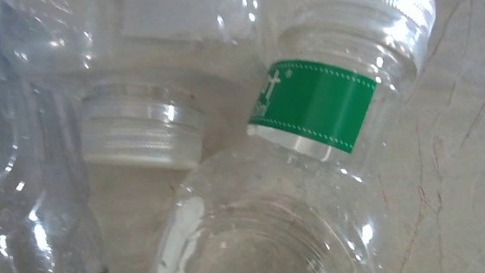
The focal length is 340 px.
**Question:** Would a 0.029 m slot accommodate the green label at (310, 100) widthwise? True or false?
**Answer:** true

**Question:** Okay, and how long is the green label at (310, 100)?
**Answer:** 0.028 m

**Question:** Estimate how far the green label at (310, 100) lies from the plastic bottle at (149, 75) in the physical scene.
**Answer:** 0.044 m

